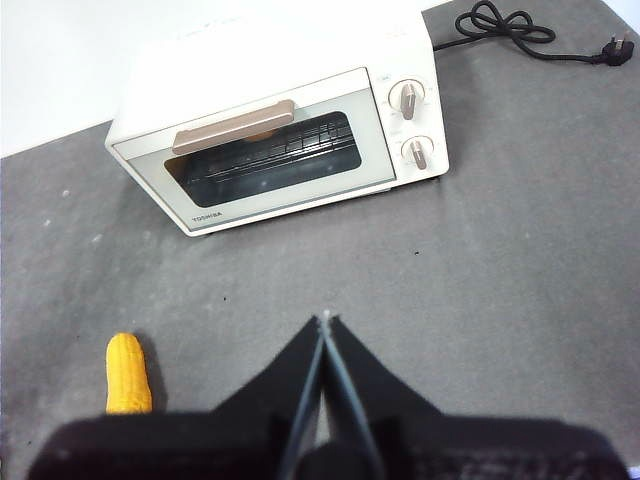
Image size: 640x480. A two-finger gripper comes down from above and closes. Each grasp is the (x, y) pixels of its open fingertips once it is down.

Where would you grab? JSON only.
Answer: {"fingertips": [[101, 400], [169, 375]]}

